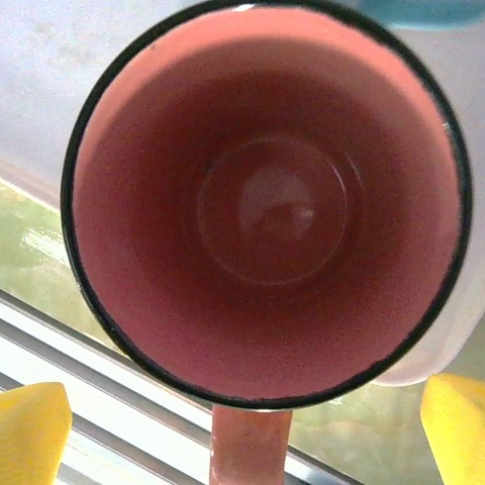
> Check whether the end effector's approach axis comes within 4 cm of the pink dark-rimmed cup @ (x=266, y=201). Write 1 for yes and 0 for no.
1
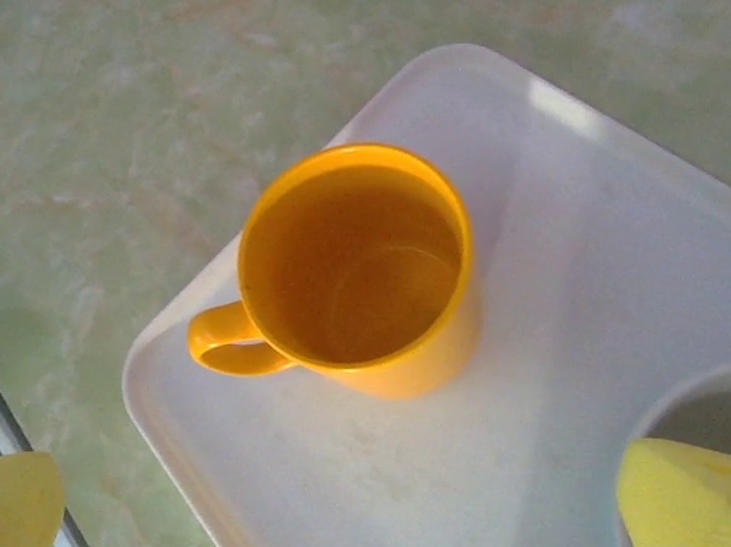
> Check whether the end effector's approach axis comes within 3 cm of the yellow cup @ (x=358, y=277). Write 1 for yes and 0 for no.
0
